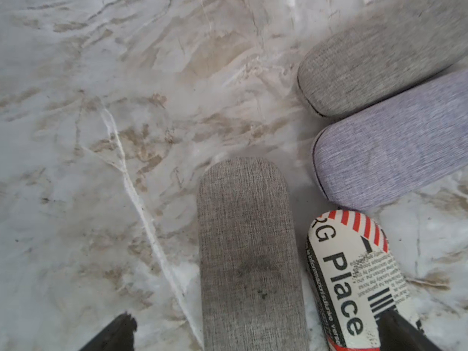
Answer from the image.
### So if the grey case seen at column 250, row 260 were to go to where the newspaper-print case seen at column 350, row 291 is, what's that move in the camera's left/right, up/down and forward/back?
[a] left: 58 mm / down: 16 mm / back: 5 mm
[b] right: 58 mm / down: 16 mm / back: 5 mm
[b] right: 58 mm / down: 16 mm / back: 5 mm

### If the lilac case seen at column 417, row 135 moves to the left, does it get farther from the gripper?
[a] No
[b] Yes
[a] No

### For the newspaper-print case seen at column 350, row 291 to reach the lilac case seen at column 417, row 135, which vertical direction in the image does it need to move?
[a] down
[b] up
[b] up

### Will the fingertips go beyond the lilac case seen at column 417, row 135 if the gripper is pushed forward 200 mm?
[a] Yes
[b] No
[a] Yes

